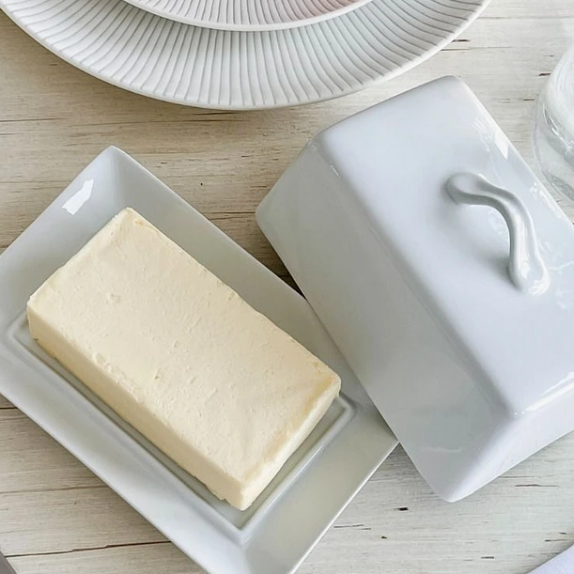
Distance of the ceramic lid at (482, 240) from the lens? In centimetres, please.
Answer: 56.4 cm
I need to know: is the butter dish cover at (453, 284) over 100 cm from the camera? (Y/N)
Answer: N
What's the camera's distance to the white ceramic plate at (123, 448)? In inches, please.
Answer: 23.5 in
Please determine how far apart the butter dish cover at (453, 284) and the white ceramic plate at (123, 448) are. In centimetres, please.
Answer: 15.3 cm
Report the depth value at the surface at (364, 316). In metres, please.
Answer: 0.592 m
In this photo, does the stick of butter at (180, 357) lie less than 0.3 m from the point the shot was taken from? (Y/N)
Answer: N
